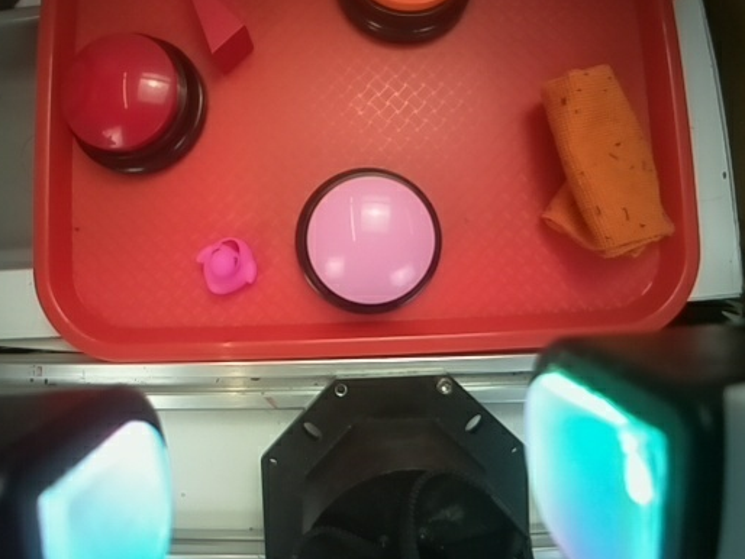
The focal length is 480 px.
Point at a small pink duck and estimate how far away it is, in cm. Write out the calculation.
Location: (229, 265)
Edges: (218, 243), (237, 290)
Span in pixels = √((237 − 218)² + (290 − 243)²) = 51 px
Physical span ≈ 3.1 cm
Depth = focal length × physical span ÷ span in pixels = 480 × 3.1 ÷ 51 = 29.2 cm
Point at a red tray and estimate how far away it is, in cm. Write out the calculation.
Location: (345, 332)
Edges: (36, 125), (686, 125)
Span in pixels = 686 − 36 = 650 px
Physical span ≈ 41.5 cm
Depth = focal length × physical span ÷ span in pixels = 480 × 41.5 ÷ 650 = 30.6 cm
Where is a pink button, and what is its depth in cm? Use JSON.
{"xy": [368, 239], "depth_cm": 27.1}
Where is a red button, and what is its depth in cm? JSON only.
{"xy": [129, 96], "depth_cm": 27.9}
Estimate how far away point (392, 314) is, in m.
0.301
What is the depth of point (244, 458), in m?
0.297
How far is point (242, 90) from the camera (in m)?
0.313
